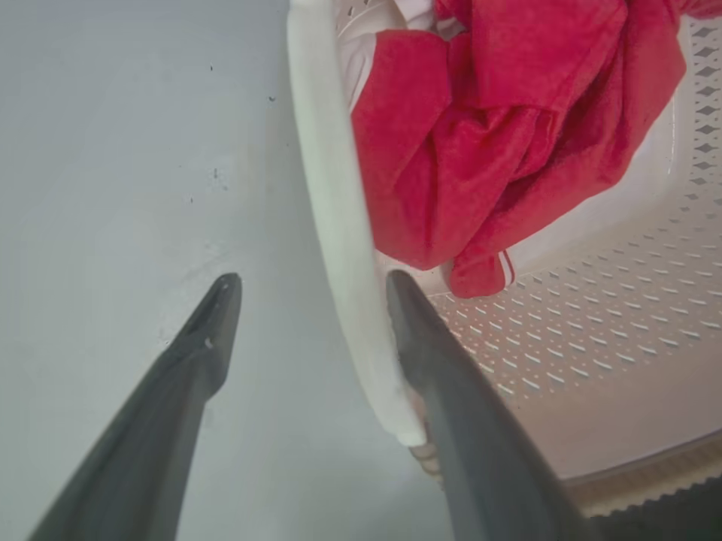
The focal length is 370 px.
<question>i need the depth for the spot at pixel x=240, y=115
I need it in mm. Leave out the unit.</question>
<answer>236</answer>
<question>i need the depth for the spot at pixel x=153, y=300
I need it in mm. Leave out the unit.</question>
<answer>263</answer>
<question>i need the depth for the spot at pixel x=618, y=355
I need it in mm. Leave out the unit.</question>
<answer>217</answer>
